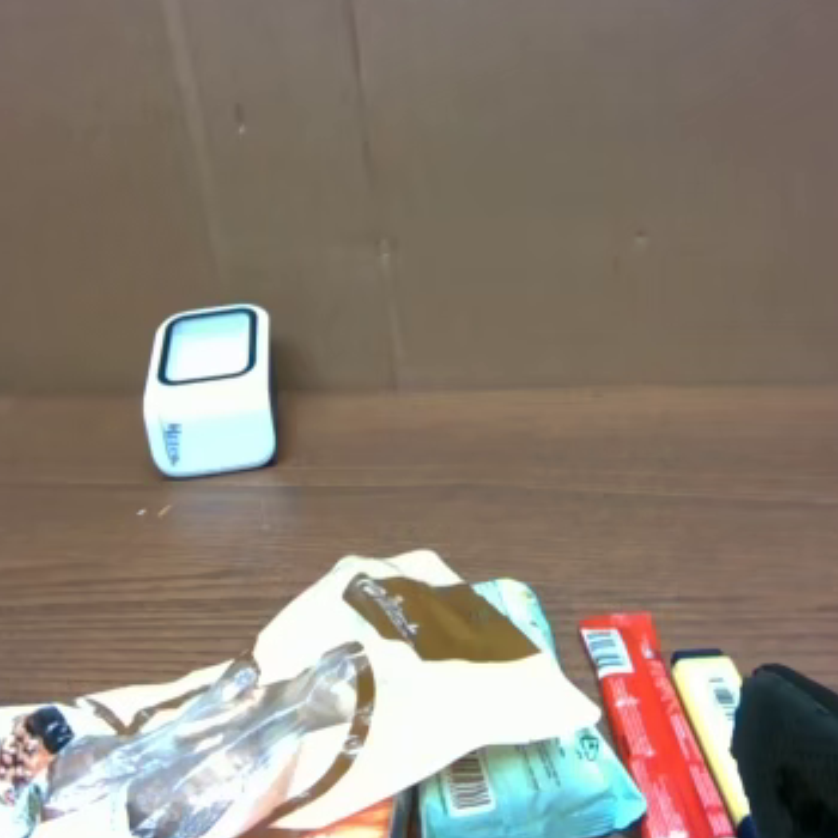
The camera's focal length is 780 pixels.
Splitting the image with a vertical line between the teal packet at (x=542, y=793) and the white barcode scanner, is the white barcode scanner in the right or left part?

left

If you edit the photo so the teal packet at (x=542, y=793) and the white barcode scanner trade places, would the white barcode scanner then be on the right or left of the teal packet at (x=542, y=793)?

right

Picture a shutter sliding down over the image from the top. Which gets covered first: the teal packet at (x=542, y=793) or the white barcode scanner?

the white barcode scanner

